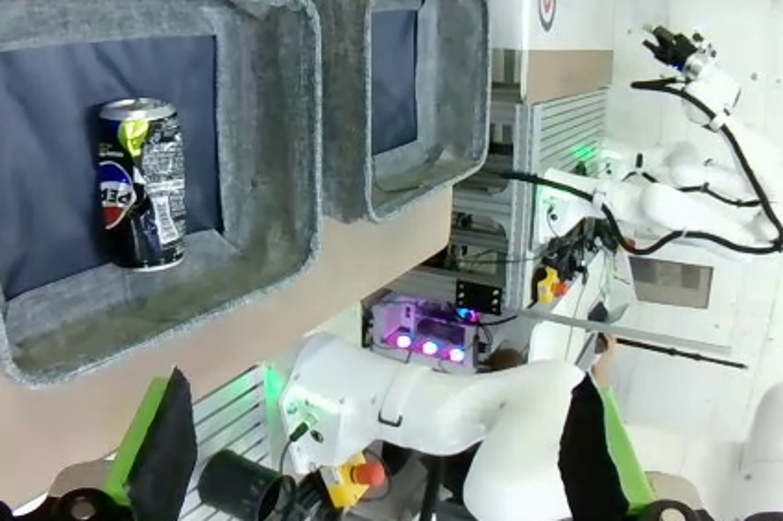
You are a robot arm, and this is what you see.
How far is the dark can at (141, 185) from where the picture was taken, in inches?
approx. 17.0 inches
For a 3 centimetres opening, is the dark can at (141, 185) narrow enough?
nope
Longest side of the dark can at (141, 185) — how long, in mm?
approx. 115 millimetres
